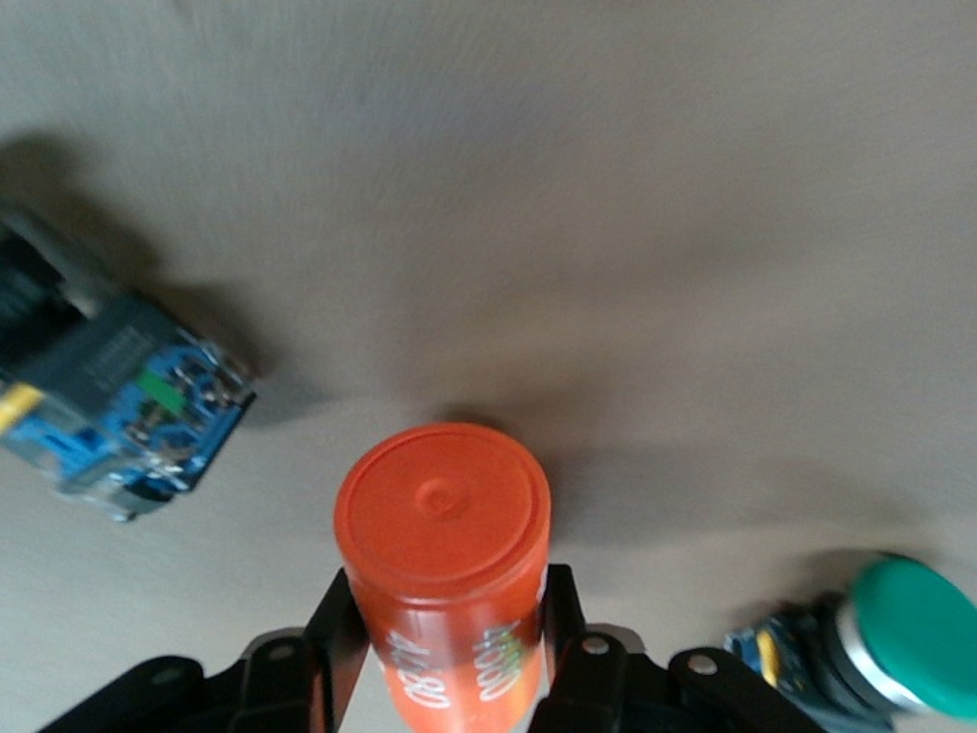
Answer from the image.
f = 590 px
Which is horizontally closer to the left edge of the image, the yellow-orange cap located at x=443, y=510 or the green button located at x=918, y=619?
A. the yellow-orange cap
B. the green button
A
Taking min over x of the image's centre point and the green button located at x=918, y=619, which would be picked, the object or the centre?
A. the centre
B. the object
A
